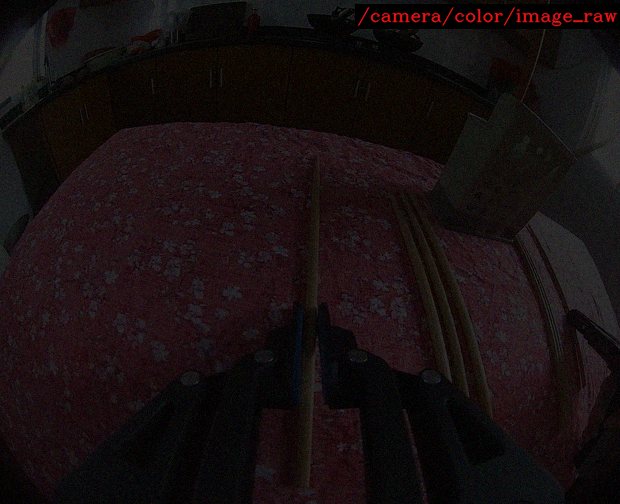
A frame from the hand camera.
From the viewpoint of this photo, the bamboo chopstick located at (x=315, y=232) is 0.167m away.
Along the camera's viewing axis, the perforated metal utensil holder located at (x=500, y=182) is 0.154m out.
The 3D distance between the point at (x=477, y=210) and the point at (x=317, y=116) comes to 1.180m.
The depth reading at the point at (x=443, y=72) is 1.207m.
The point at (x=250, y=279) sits 0.139m from the camera.
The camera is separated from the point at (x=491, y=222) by 0.194m.
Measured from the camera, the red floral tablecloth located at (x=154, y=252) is 0.138m away.
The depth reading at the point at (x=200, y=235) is 0.154m.
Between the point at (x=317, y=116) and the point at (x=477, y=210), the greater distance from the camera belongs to the point at (x=317, y=116).
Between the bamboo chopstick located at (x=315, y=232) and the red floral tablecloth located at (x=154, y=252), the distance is 0.114m.
